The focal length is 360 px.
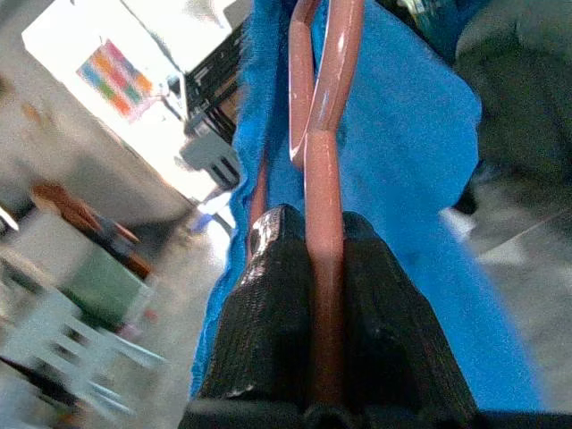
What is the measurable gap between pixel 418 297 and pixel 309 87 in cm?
7.9

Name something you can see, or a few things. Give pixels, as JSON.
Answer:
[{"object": "hanger", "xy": [323, 178]}]

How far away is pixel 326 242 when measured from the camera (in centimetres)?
7.4

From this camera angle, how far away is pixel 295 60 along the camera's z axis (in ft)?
0.41

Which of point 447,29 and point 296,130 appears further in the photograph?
point 447,29

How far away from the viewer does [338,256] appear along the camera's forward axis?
2.90 inches

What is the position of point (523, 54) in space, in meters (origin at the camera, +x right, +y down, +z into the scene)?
(0.517, -0.342, 0.785)

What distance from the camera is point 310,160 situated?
0.09 meters

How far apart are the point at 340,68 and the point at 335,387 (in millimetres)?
71

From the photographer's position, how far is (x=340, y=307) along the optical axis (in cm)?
6.9

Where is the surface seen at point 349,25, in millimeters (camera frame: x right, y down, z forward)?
(16, -46, 89)

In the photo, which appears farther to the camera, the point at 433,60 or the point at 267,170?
the point at 433,60

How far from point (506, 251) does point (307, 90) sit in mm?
1081

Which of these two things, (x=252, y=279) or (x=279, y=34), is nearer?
(x=252, y=279)

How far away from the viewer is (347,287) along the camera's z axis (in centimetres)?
6.9

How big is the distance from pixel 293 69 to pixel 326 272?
0.08m

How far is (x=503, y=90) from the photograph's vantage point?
88.0 centimetres

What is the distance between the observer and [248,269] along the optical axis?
0.227ft
